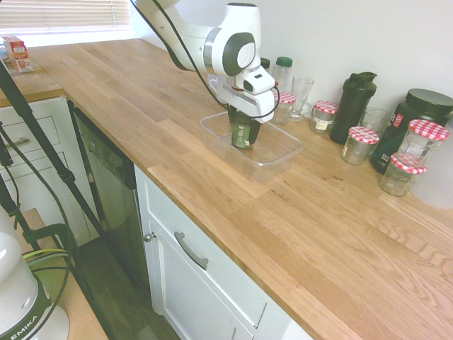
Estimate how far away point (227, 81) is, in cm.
69.4
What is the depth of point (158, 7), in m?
0.408
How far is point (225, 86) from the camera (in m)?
0.762
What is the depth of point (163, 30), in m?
0.526
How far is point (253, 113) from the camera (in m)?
0.702
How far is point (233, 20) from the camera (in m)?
0.559
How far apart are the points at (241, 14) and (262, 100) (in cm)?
18.5
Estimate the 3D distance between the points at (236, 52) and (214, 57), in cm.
4.5
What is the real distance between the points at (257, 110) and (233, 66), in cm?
15.6
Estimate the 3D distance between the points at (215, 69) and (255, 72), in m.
0.128
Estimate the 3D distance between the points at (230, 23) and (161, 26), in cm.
13.7
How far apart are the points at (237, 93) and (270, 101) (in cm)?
10.5
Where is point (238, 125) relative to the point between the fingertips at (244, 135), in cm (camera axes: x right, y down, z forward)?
-1.8, -3.2, 1.5
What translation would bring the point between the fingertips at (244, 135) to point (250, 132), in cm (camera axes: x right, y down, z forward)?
1.2, -0.1, -5.3
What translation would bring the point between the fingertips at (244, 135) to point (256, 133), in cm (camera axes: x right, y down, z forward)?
3.0, 0.0, -5.1
